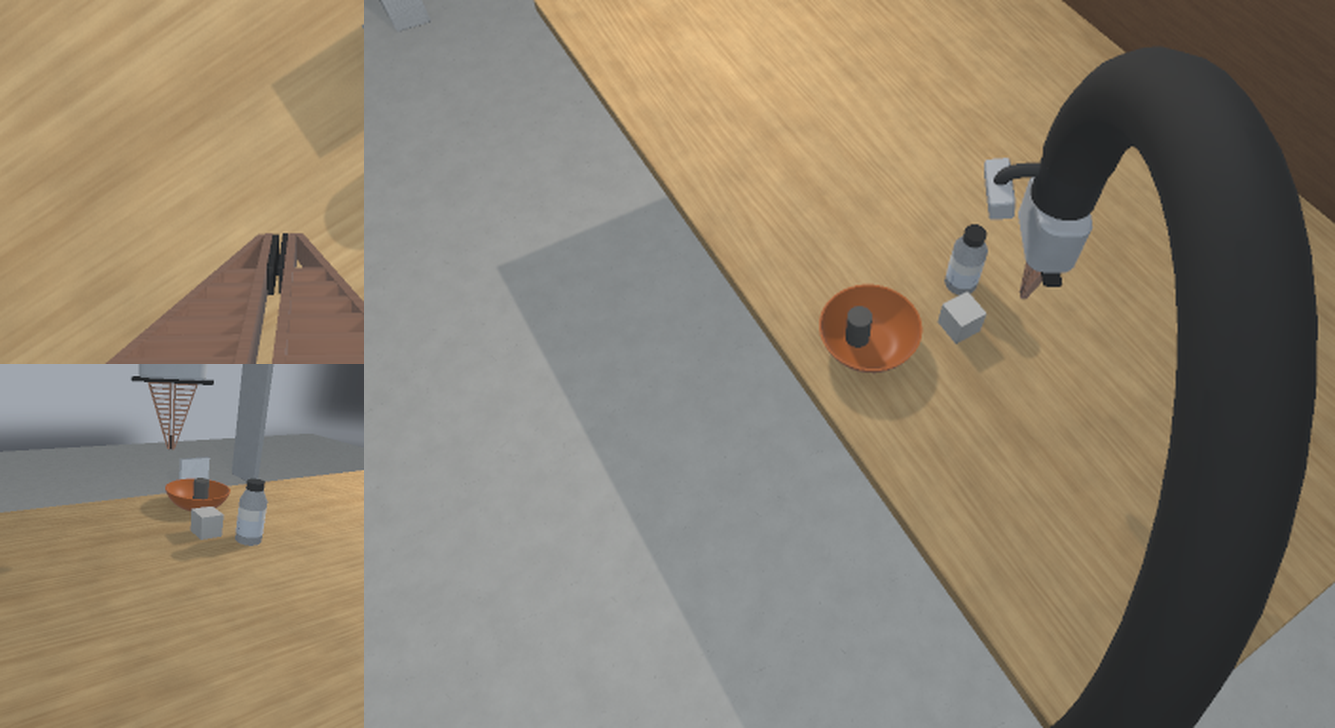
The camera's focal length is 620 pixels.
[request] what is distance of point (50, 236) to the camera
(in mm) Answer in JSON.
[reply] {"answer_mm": 351}
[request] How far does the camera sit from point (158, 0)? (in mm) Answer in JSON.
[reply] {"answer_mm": 304}
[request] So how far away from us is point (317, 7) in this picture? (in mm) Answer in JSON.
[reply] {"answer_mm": 288}
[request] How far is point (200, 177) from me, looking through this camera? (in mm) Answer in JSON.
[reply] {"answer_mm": 325}
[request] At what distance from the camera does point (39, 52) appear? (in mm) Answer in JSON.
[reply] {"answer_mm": 324}
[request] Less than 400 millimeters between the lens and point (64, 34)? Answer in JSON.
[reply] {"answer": true}
